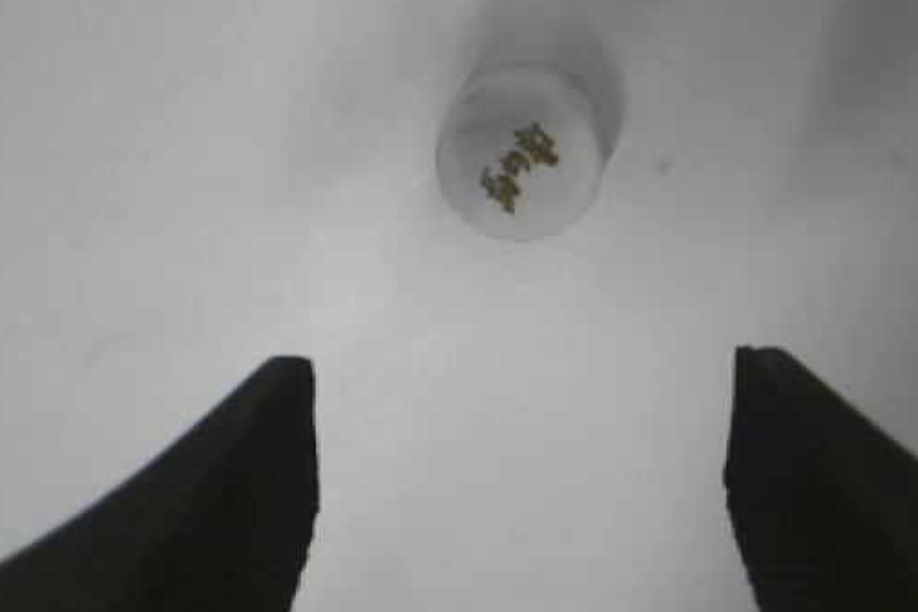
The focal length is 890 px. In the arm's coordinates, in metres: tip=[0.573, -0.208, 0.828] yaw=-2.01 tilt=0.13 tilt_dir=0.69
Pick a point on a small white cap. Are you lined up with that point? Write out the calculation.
Small white cap: at (519, 150)
Where the gripper would land: (548, 282)
Gap right in the image ≈ -0.005 m
Gap up in the image ≈ 0.029 m
Image right, in the arm's axes = (cos(yaw), sin(yaw)) = (cos(-2.01), sin(-2.01)) = (-0.425, -0.905)
Image up, in the arm's axes = (-sin(yaw), cos(yaw)) = (0.905, -0.425)
Move = gap right × image right + gap up × image up = -0.005 × (-0.425, -0.905) + 0.029 × (0.905, -0.425) = (0.028, -0.008) m
Target = tip + move = (0.573, -0.208) + (0.028, -0.008) = (0.601, -0.216) m
Length of the move = √(0.028² + (-0.008)²) = 0.029 m
Lined up (within 0.02 m)? 0.029 ≥ 0.02, so no
